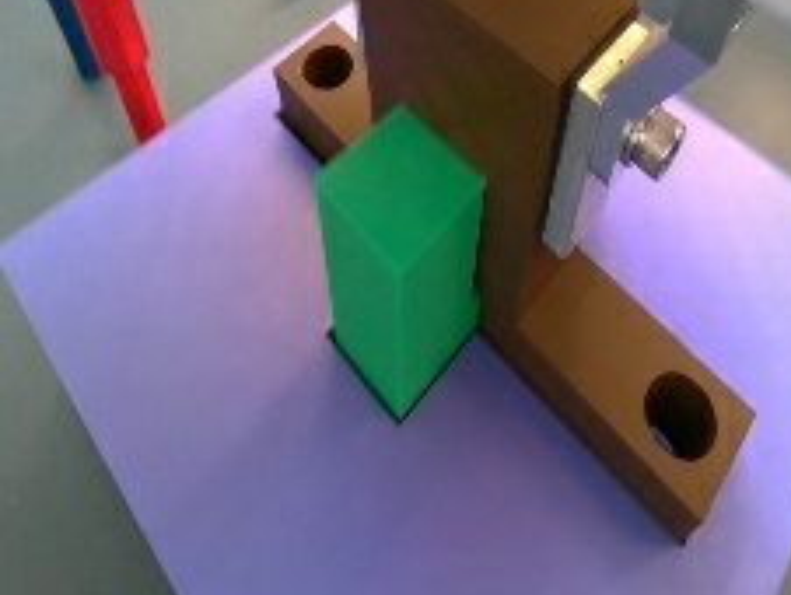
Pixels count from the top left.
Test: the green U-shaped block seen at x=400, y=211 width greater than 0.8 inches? Yes
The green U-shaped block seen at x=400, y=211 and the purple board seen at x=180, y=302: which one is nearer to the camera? The green U-shaped block
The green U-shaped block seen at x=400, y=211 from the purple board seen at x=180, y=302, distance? Around 9.2 centimeters
